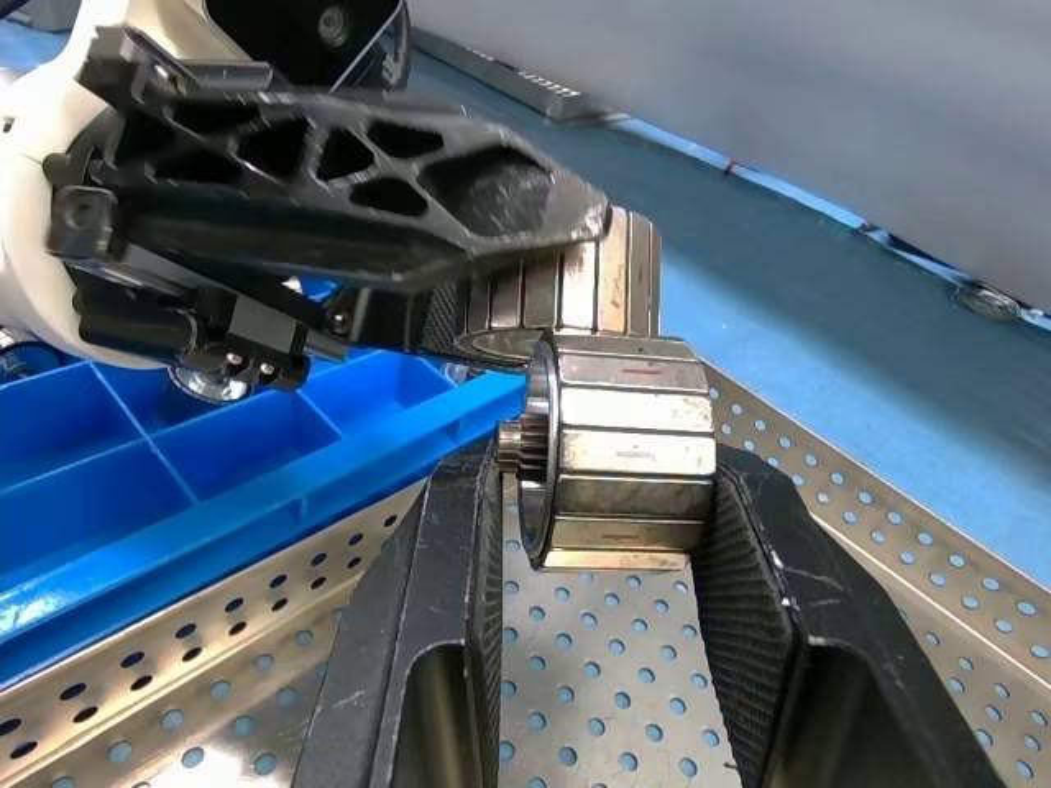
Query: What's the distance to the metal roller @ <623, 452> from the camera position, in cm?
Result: 8.2
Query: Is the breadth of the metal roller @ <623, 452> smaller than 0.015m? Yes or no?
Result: No
